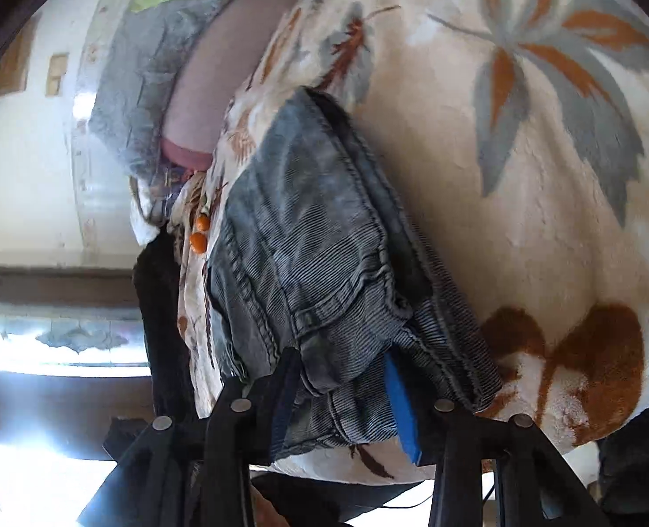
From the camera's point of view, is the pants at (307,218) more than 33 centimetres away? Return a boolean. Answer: false
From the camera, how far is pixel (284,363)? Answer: 10.3 centimetres
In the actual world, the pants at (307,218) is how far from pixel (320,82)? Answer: 17.7 centimetres
